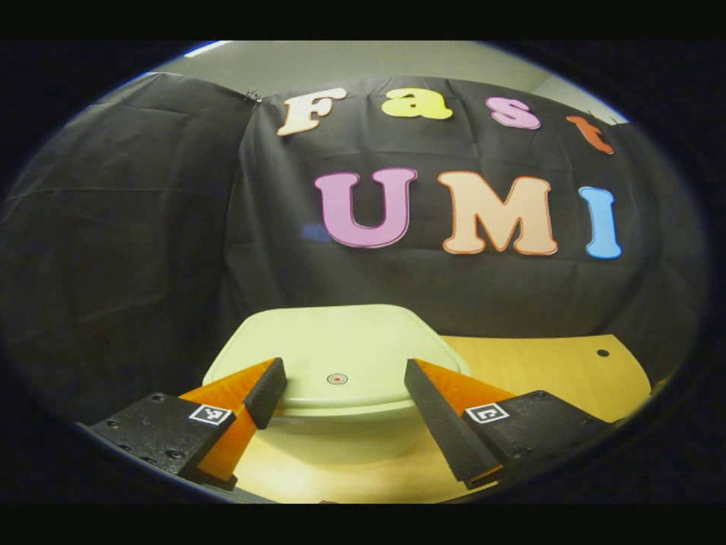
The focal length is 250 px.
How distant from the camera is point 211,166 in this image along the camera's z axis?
667 mm

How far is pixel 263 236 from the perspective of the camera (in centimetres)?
82.4

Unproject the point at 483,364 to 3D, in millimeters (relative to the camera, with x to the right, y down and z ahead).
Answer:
(350, 295, 574)

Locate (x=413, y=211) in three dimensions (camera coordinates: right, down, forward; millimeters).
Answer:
(148, -200, 663)

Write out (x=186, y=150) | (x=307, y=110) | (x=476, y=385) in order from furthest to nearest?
1. (x=307, y=110)
2. (x=186, y=150)
3. (x=476, y=385)

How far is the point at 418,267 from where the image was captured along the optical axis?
2.345 ft

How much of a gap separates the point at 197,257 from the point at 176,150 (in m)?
0.449

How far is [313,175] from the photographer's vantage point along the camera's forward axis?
72.4 centimetres

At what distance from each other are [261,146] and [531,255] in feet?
3.459

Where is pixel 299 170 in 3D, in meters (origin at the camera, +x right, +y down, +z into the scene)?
(-0.216, -0.402, 0.736)

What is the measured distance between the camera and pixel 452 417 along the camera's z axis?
0.075m

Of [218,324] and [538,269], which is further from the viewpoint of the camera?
[218,324]

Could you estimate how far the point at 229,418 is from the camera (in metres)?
0.064

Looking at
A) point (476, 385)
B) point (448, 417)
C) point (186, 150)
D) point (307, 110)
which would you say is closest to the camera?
point (448, 417)

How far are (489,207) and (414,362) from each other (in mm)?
625

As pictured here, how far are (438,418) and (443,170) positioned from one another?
70.5 centimetres

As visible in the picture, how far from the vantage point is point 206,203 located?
0.682 m

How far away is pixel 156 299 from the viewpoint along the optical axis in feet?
1.734

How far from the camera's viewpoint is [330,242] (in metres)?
0.782

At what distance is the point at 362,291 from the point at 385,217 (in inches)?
11.54

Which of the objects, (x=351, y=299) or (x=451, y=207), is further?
(x=351, y=299)

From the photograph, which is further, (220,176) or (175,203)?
(220,176)

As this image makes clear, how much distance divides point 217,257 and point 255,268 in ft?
0.519
